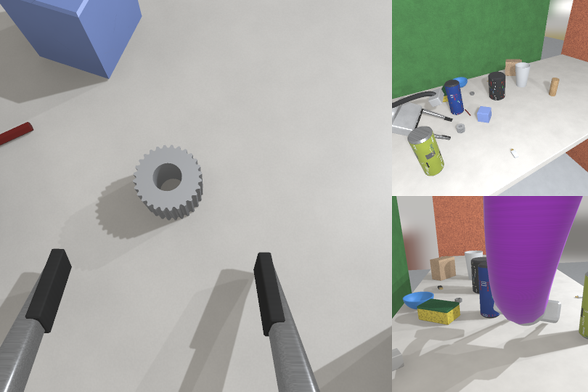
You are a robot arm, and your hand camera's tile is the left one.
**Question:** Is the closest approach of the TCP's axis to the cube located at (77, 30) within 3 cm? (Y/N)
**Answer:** N

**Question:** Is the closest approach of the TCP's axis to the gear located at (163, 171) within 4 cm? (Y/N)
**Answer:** Y

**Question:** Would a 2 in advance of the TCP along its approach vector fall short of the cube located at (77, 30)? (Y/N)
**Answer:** Y

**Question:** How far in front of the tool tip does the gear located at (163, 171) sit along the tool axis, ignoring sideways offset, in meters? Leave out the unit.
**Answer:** 0.032

